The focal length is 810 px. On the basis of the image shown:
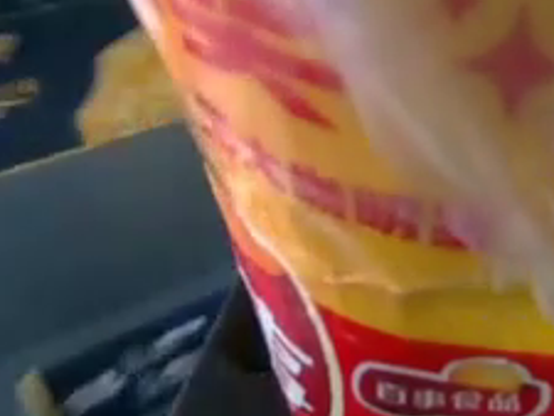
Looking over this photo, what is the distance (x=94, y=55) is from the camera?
0.440 m

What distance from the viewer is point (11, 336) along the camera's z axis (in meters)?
0.390

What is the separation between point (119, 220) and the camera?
44.6cm

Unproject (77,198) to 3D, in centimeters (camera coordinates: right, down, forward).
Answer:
(-10.2, -0.6, 45.2)

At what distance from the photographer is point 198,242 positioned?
1.455 ft

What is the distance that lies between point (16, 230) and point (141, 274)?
66 mm

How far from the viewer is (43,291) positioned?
40.8 centimetres

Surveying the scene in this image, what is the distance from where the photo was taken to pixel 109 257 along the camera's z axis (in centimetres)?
42.8

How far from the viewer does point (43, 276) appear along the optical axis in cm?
41.4

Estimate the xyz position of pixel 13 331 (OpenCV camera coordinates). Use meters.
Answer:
(-0.116, 0.055, 0.392)

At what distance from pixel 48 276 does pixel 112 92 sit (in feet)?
0.355

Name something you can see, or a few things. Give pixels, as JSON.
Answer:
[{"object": "canister", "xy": [533, 217]}]

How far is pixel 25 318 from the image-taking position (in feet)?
1.300
